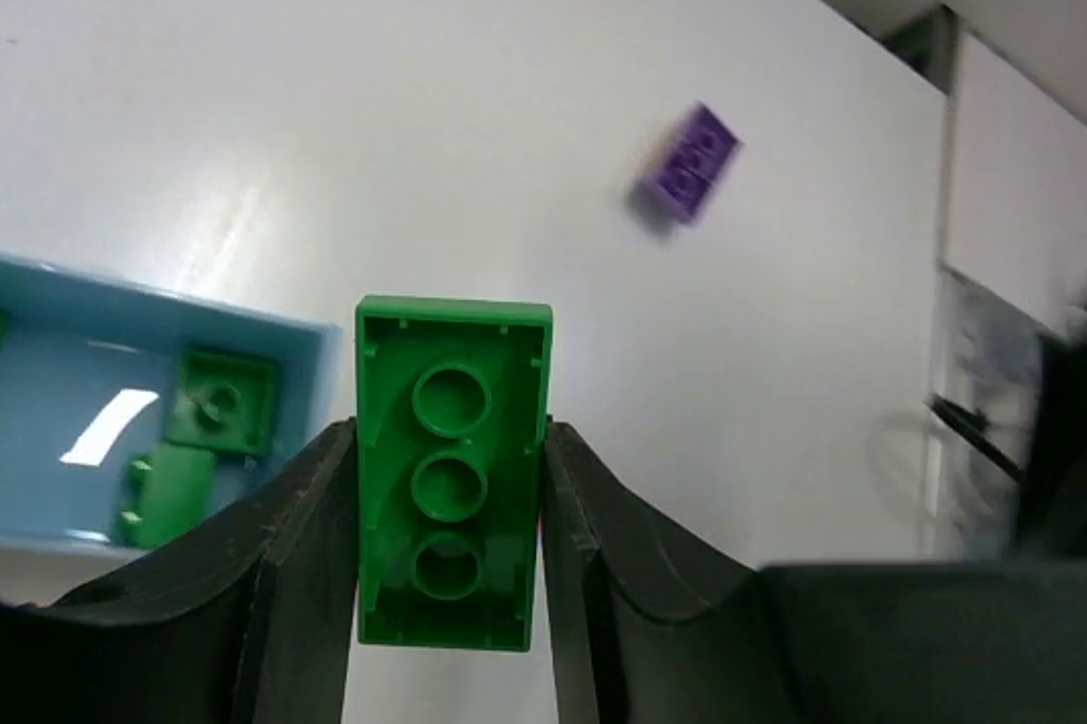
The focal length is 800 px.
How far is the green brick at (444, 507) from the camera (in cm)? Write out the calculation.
True span ~ 6.4 cm
Edge pixels: (437, 648), (455, 299)
Span in pixels = sqrt((455 - 437)**2 + (648 - 299)**2) = 349 px
Distance = focal length * true span / span in pixels = 800 * 6.4 / 349 = 14.7 cm
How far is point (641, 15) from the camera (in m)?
0.44
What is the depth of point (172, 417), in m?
0.27
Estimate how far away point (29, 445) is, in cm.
26.1
